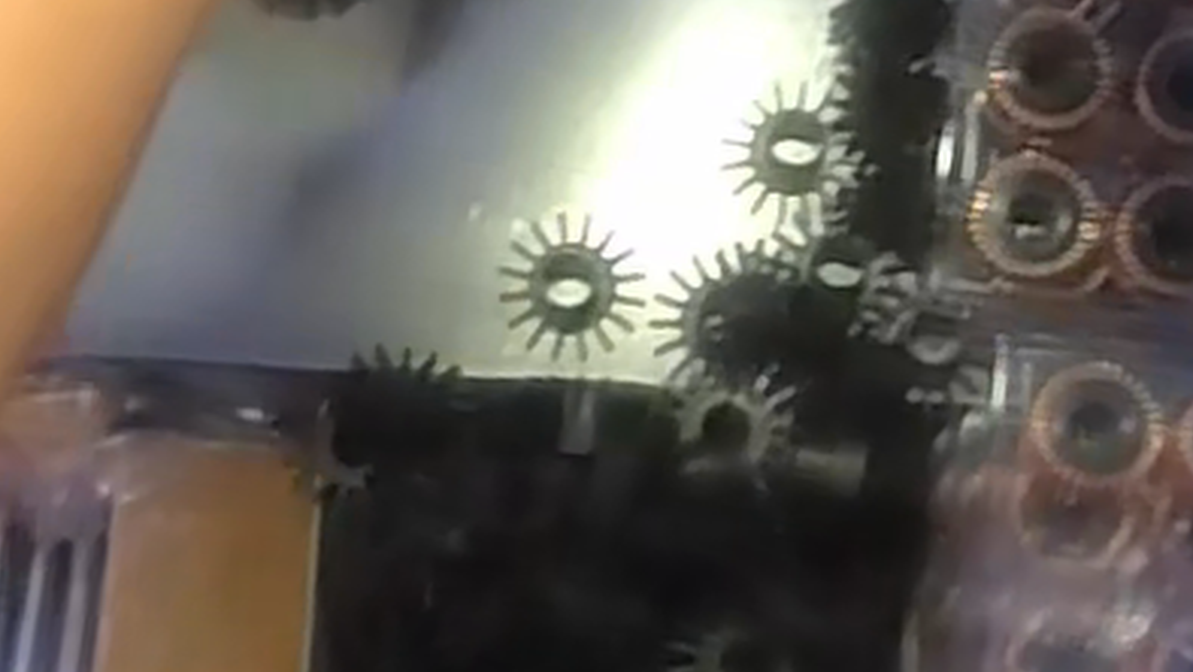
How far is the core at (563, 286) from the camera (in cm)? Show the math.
Edges: (559, 213), (559, 360)
Actual size ≈ 5.0 cm
Size in pixels = 360 - 213 = 147 px
Focal length ≈ 1690 px
Depth = focal length × actual size / size in pixels = 1690 × 5.0 / 147 = 57.5 cm
